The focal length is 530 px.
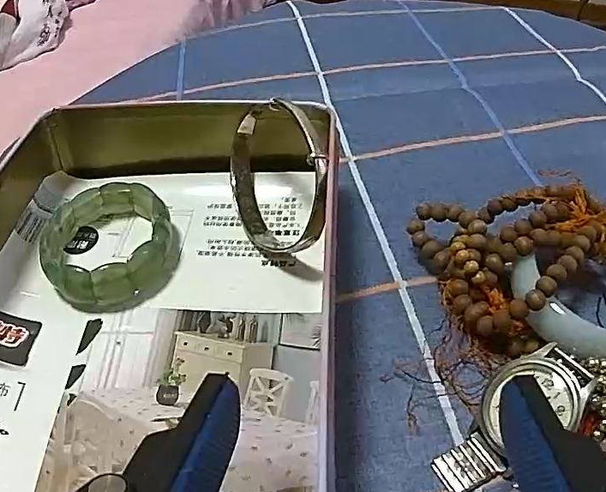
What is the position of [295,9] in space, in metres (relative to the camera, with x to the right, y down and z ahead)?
(-0.010, -0.200, 0.416)

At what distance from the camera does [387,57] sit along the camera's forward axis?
354 millimetres

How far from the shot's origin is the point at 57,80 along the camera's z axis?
28.81 inches

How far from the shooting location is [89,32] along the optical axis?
2.852ft

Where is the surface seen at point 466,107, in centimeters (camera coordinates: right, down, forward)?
(10.0, -8.6, 30.9)

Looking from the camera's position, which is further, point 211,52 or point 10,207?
point 211,52

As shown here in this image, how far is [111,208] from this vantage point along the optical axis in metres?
0.252

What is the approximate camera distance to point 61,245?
230 mm

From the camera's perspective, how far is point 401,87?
32.6cm

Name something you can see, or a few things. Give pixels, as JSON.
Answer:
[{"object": "silver bangle", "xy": [268, 181]}, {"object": "wristwatch", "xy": [562, 389]}, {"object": "green stone bracelet", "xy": [105, 247]}]

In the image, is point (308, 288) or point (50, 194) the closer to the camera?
point (308, 288)

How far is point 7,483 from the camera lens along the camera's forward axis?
0.152 meters

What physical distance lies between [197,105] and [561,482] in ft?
0.716

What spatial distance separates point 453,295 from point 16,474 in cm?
17.9

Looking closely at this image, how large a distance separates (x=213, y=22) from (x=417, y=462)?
1056 mm

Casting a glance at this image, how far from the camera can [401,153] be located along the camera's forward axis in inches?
11.13

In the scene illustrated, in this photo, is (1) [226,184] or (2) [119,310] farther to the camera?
(1) [226,184]
